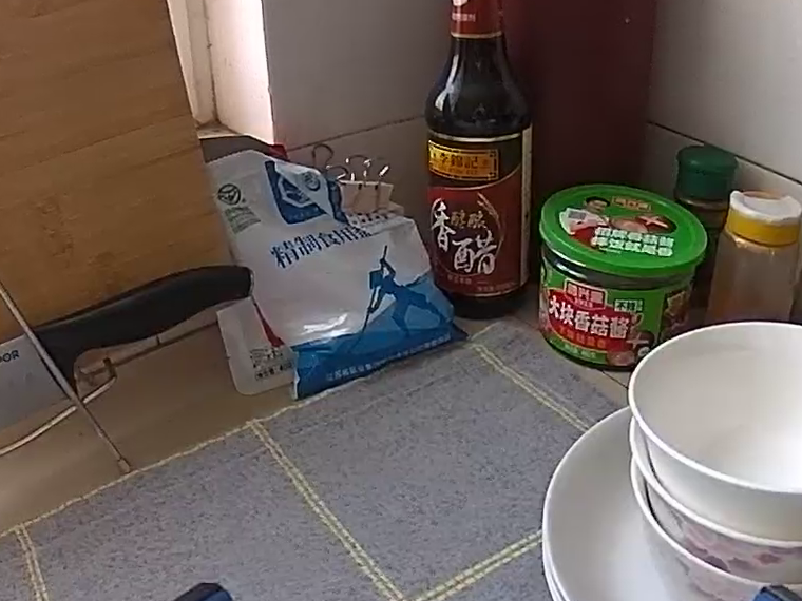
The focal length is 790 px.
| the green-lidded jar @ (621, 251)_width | 0.094 metres |
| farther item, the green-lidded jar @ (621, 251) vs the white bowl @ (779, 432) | the green-lidded jar |
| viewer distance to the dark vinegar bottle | 0.457 metres |
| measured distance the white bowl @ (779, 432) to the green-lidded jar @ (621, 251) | 0.174 metres |
